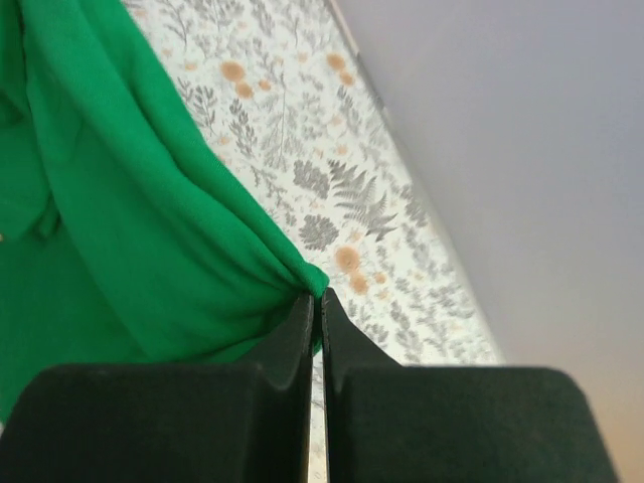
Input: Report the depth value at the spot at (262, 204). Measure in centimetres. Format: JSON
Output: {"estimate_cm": 57.4}
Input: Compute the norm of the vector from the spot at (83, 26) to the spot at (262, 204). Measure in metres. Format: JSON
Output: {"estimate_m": 0.410}
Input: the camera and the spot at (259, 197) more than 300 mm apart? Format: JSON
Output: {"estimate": true}
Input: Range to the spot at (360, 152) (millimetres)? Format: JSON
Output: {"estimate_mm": 675}
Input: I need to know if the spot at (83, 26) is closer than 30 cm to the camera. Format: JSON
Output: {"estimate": true}
